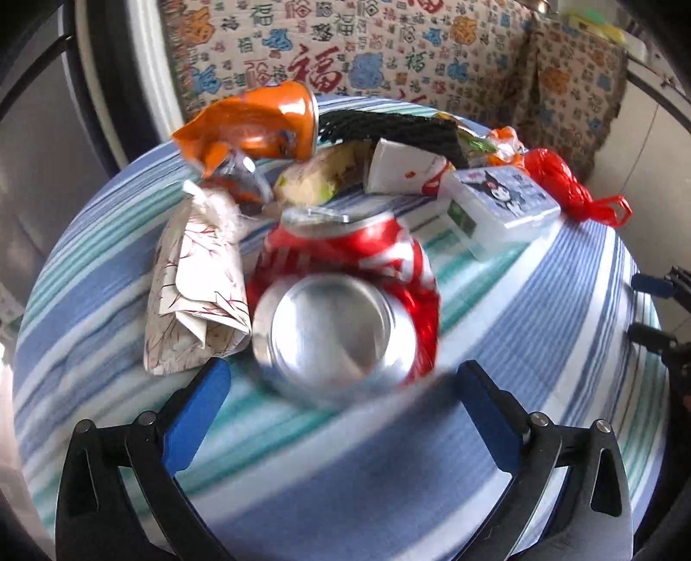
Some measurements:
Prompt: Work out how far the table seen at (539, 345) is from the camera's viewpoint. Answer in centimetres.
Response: around 11.6 centimetres

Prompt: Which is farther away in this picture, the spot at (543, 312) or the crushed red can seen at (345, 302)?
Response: the spot at (543, 312)

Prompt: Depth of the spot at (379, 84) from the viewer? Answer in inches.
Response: around 19.3 inches

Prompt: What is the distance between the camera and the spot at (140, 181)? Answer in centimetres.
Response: around 21.2 centimetres

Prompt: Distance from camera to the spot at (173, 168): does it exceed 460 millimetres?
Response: no

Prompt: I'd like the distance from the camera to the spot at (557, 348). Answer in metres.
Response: around 0.113 metres

